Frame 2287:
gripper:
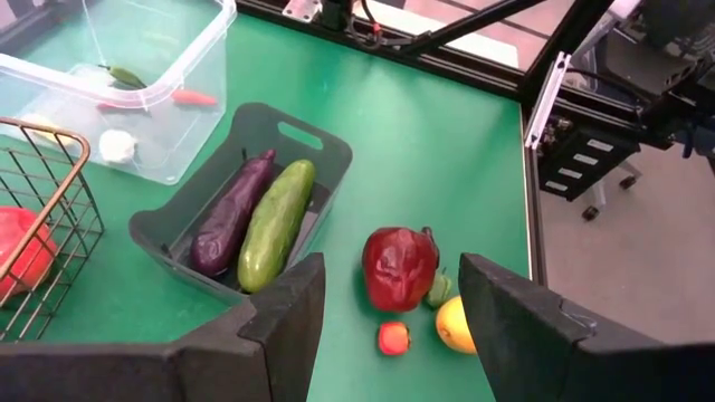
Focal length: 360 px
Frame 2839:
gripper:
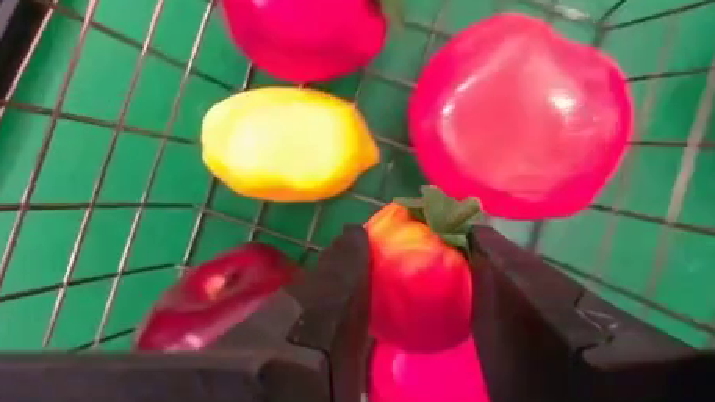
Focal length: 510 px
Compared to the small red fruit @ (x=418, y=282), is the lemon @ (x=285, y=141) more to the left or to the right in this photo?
left

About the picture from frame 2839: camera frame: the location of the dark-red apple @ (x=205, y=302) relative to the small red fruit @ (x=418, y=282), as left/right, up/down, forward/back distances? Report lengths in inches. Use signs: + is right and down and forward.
(-2.6, 1.1, 3.2)

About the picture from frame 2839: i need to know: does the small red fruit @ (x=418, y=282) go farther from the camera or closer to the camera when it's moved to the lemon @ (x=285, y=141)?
farther

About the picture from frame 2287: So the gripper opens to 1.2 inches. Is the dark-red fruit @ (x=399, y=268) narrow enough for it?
no

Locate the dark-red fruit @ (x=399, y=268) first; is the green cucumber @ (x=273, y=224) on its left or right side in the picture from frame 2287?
left

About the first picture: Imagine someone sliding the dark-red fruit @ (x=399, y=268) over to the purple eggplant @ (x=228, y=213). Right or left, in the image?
left

